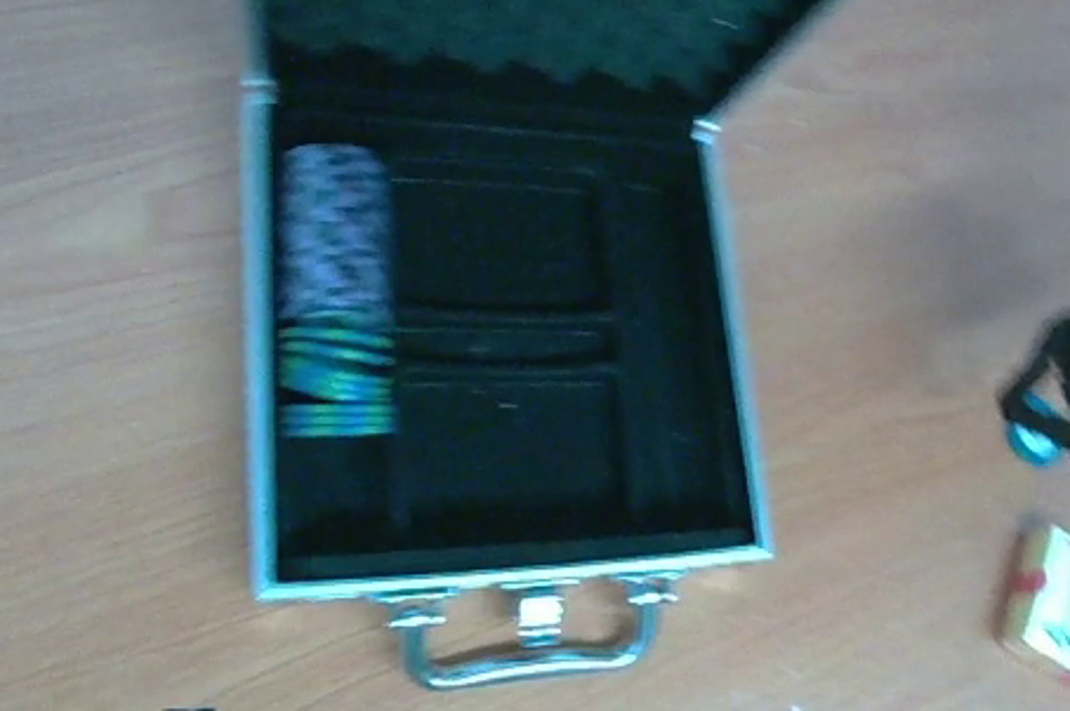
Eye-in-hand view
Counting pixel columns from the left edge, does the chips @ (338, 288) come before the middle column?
yes
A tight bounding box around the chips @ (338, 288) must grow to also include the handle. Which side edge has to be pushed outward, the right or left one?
right
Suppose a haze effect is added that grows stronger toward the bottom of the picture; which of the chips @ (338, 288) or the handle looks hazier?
the handle
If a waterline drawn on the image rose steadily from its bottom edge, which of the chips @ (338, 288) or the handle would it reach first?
the handle
